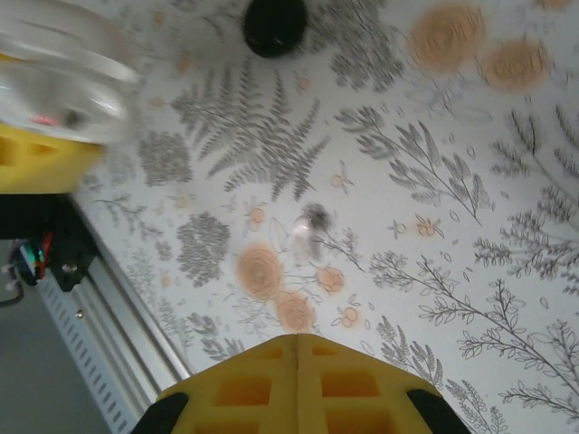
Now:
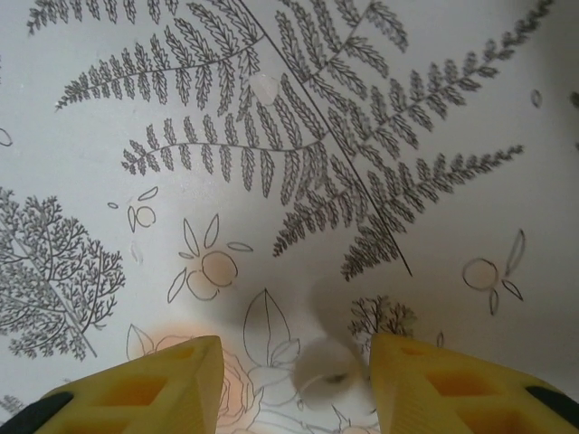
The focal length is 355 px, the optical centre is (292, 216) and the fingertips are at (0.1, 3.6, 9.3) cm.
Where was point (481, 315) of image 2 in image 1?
[343, 196]
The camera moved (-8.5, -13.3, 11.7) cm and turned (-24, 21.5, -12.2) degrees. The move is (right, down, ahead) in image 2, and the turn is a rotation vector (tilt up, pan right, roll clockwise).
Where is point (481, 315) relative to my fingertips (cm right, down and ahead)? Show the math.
In image 1: (343, 196)
Lens distortion: small
With the camera's turn undone = (343, 196) rotated by (24, -21.5, 12.2) degrees = (226, 29)
Shift in y = 29 - 315 = -286 px
Pixels from centre = 29 - 216 = -187 px
Depth = (focal length * move down - pixels from centre * move ahead) / shift = (355 * (-13.3) - (-187) * 11.7) / (-286) = (-4721.5 - (-2187.9)) / (-286) = -2533.6 / (-286) = 8.9 cm
Right of the camera = (x - centre x) * depth / focal length = (481 - 292) * 8.9 / 355 = 4.7 cm
Down from the camera = (y - centre y) * depth / focal length = (315 - 216) * 8.9 / 355 = 2.5 cm
Offset = (right, down, depth) - fingertips = (4.7, 2.5, 8.9) - (0.1, 3.6, 9.3) = (4.6, -1.1, -0.4) cm
If I closed now, would that point be between the fingertips? maybe
